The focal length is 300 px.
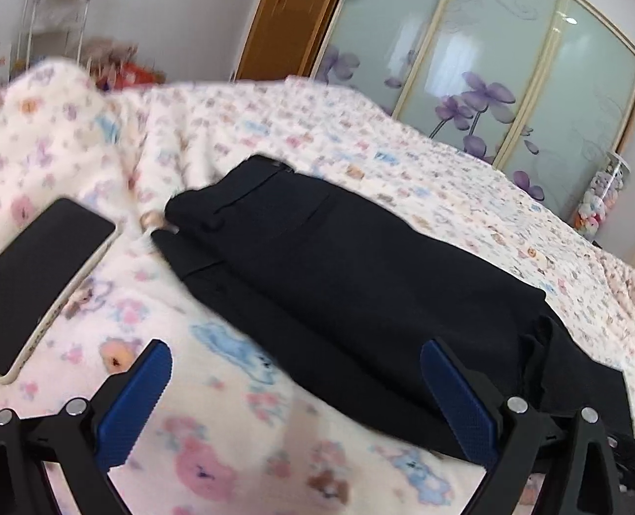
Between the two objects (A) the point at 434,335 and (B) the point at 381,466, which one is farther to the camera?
(A) the point at 434,335

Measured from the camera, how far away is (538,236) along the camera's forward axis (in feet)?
2.501

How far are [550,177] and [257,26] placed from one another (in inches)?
122.92

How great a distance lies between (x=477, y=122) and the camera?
6.035ft

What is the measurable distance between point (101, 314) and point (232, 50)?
11.224ft

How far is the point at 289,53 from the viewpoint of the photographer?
2.243 m

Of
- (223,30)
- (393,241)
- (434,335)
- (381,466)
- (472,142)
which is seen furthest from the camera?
(223,30)

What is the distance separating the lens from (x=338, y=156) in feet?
1.704

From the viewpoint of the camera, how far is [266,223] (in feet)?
0.785

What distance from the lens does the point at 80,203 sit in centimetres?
18.1

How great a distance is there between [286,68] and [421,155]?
2121mm

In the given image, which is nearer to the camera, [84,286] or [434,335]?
[84,286]

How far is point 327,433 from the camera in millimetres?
136

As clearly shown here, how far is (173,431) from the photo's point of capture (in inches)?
4.17

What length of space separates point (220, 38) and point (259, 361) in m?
3.216

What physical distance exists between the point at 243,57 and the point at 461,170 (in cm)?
284.4

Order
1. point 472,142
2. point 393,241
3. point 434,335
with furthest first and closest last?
point 472,142
point 393,241
point 434,335

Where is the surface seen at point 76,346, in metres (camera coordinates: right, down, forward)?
(-0.121, 0.046, 0.112)

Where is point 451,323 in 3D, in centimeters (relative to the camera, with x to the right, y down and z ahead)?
(11.9, 5.8, 24.5)

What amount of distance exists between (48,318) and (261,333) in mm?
128

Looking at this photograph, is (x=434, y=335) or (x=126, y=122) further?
(x=126, y=122)

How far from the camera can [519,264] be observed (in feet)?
1.586

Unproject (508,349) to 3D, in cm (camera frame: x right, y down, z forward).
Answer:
(18.8, 8.9, 24.4)
